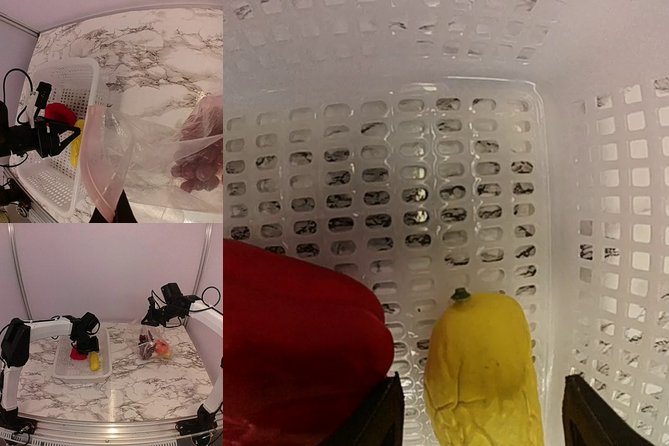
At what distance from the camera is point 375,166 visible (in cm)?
12.7

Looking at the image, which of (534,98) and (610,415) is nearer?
(610,415)

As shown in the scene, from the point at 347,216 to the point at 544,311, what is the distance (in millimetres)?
101

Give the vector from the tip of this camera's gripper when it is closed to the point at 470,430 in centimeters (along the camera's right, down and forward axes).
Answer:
(-0.4, 1.7, 0.1)

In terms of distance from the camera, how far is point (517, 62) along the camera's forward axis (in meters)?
0.12

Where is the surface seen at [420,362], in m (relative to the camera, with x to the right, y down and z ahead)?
(-0.013, 0.065, 0.138)

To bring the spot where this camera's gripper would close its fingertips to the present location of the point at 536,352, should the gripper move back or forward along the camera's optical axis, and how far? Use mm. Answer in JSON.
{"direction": "forward", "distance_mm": 54}

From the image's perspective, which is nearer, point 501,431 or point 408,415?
point 501,431

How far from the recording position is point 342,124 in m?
0.12

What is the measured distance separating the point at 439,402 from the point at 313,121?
0.396ft

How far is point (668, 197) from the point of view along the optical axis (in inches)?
3.38

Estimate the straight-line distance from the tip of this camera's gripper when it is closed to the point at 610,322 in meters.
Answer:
0.06

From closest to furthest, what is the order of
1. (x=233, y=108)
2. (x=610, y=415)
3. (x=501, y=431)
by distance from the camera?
(x=610, y=415) < (x=501, y=431) < (x=233, y=108)

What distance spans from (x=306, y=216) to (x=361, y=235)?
25mm

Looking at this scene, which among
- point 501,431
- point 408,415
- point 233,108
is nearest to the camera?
point 501,431

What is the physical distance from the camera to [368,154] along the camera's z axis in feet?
0.41

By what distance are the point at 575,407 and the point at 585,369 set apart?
66 millimetres

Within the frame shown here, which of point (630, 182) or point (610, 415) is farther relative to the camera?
point (630, 182)

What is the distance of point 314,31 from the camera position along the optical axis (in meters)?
0.09

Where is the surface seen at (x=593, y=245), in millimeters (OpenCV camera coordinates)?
(62, 10, 122)

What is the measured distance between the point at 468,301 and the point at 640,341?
71 millimetres

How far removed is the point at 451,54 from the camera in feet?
0.38

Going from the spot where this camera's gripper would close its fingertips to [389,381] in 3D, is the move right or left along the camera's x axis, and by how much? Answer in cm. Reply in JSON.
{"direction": "left", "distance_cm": 2.9}

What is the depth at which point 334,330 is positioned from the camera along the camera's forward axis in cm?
8.0

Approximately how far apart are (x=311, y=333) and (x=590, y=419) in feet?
0.25

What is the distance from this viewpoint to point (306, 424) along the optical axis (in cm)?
7.3

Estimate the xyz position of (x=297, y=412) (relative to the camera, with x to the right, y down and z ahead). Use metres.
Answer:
(-0.044, 0.053, 0.072)
